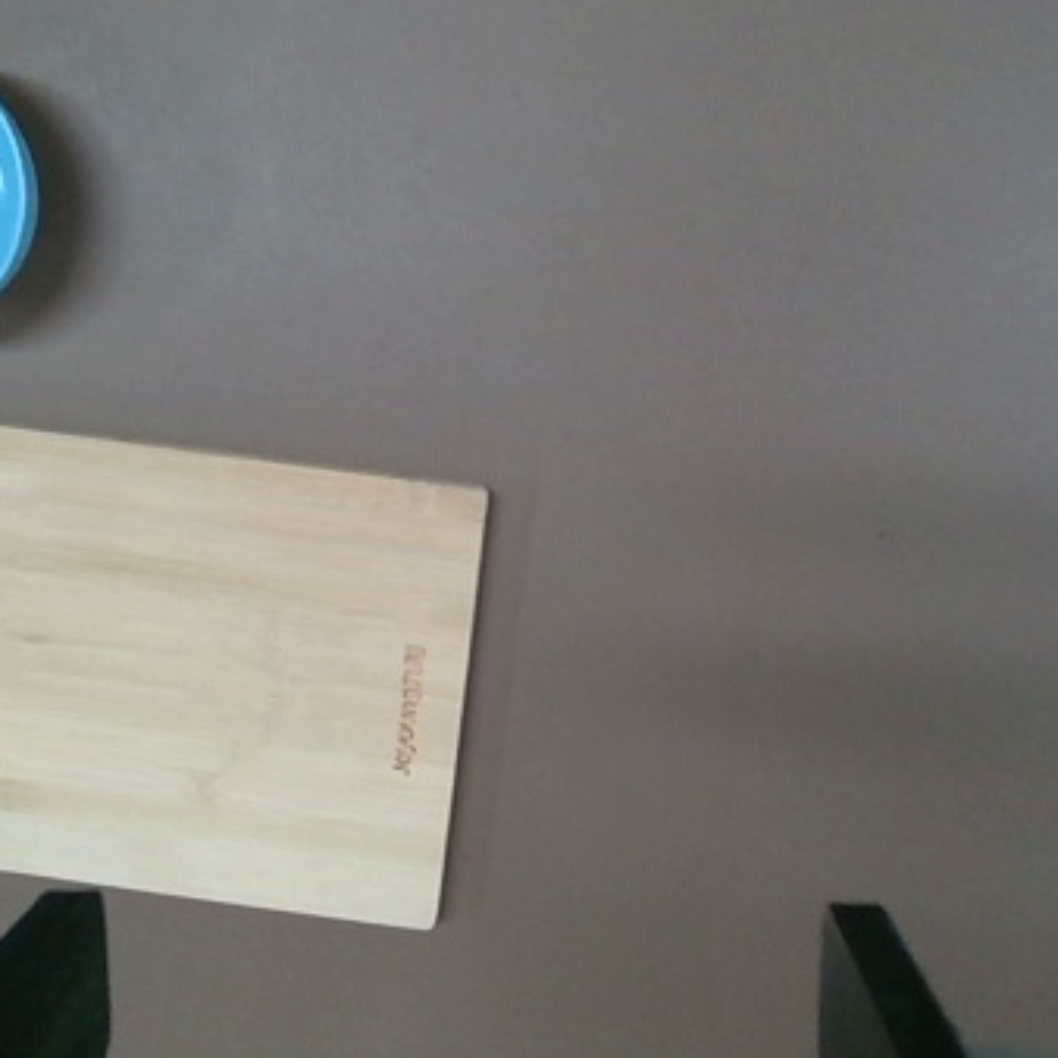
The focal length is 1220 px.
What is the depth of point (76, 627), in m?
0.622
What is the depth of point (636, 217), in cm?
59.3
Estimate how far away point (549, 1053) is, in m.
0.665
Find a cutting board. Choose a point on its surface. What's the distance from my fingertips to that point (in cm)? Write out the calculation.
Where the fingertips would meet: at (465, 969), depth: about 16.4 cm
Cutting board: at (214, 646), depth: about 62.1 cm
Forward = object depth - fingertip depth = 62.1 - 16.4 = 45.7 cm
Right of the fingertips: about -15.7 cm
Down from the fingertips: about 0.7 cm
Total distance = sqrt(forward^2 + right^2 + down^2) = sqrt(45.7^2 + (-15.7)^2 + 0.7^2) = 48.3 cm
